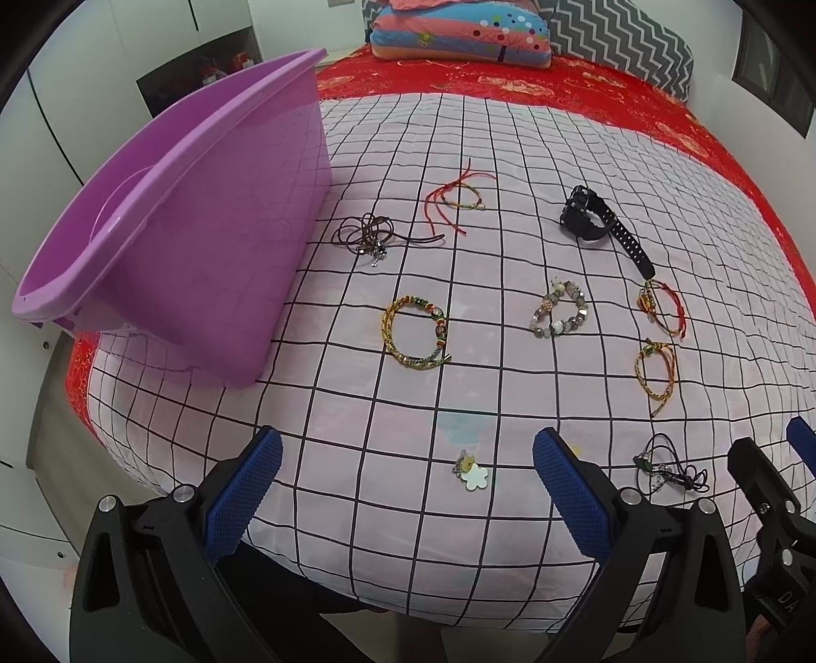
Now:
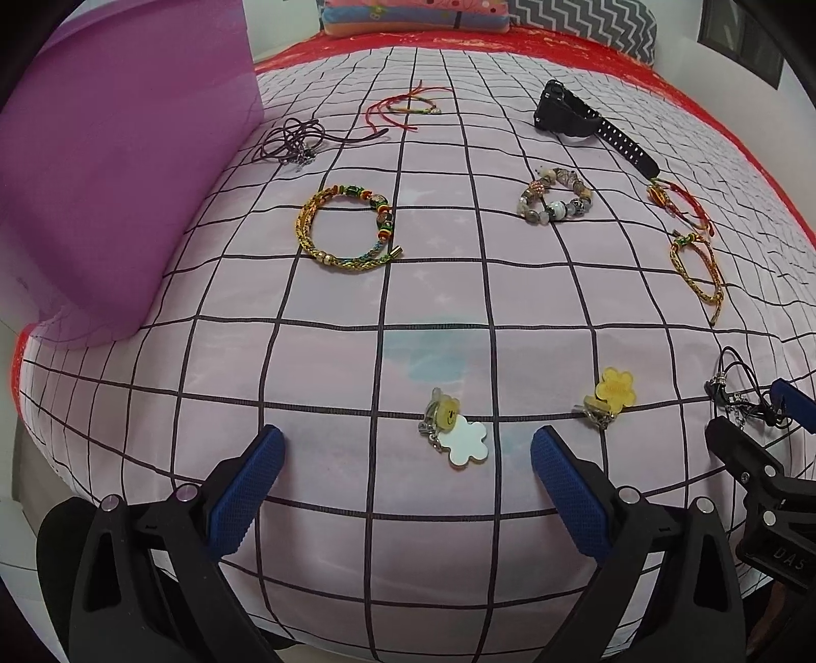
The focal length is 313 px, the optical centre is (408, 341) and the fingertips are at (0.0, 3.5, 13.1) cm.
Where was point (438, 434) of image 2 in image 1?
[461, 473]
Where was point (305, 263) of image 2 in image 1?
[388, 359]
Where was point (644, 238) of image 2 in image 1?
[617, 349]
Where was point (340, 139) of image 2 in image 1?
[405, 237]
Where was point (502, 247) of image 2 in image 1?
[514, 358]
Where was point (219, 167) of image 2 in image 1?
[303, 241]
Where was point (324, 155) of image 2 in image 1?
[394, 252]
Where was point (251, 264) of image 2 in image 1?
[350, 353]
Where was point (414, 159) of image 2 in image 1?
[462, 270]
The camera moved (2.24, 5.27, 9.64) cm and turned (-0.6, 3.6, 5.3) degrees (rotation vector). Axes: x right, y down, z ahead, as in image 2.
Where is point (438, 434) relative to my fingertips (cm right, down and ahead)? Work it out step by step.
Same point in image 1: (461, 473)
Lens distortion: too large to triangulate
Depth by eye ≈ 11.1 cm
Right of the camera = (x - centre x) × depth / focal length = (438 - 408) × 11.1 / 313 = 1.1 cm
Down from the camera = (y - centre y) × depth / focal length = (434 - 341) × 11.1 / 313 = 3.3 cm
Offset = (right, down, depth) - fingertips = (1.1, 3.3, 11.1) - (0.0, 3.5, 13.1) = (1.1, -0.2, -2.0) cm
Between the fingers? yes
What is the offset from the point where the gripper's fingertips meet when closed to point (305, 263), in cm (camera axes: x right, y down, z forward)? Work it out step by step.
Same point in image 1: (388, 359)
Lens distortion: small
With the camera's turn undone = (388, 359) rotated by (0.6, -3.6, -5.3) degrees = (370, 359)
Disparity in y = 359 - 263 = 96 px
Pixels from centre = 359 - 341 = 18 px
Depth = (focal length × move down - pixels from centre × move ahead) / disparity = (313 × 5.27 - 18 × 9.64) / 96 = (1649.51 - 173.52) / 96 = 1475.99 / 96 = 15.4 cm
Right of the camera ≈ -5.4 cm
Down from the camera ≈ -4.1 cm
Offset = (right, down, depth) - fingertips = (-5.4, -4.1, 15.4) - (0.0, 3.5, 13.1) = (-5.4, -7.6, 2.3) cm
Between the fingers? no
